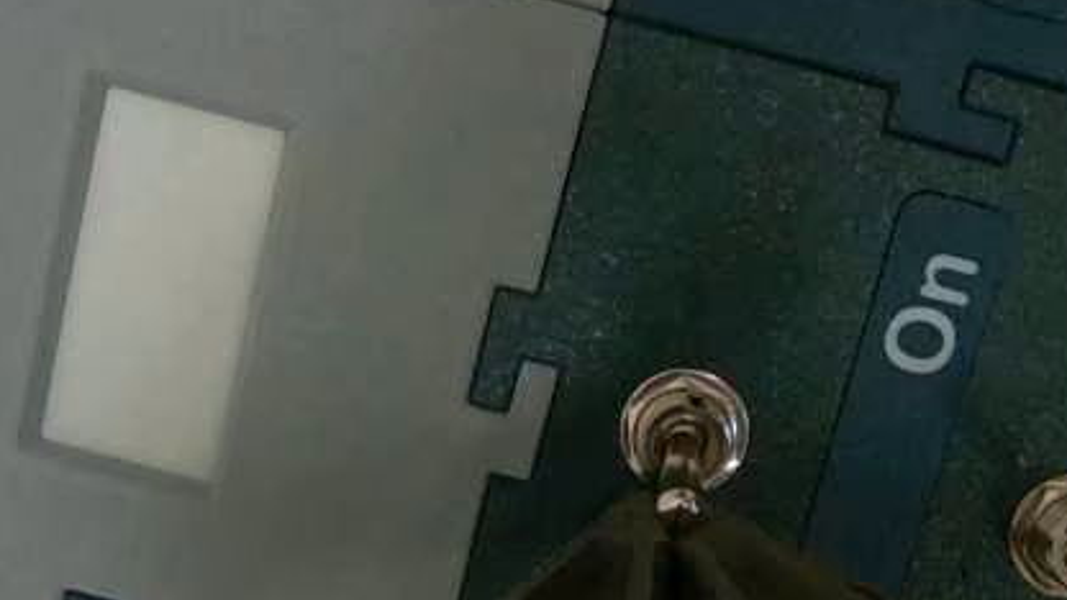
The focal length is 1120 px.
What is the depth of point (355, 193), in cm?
14.5
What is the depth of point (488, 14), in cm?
14.2
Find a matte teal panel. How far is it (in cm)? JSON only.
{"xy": [837, 129], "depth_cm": 14.1}
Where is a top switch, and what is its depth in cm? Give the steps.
Pixel: (688, 439)
Edges: (636, 478), (732, 389)
Apparent size = sqrt((732 - 636)^2 + (478 - 389)^2) = 131 px
Physical size: about 1.7 cm
Depth = focal length * physical size / apparent size = 1120 * 1.7 / 131 = 14.5 cm
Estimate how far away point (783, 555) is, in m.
0.12
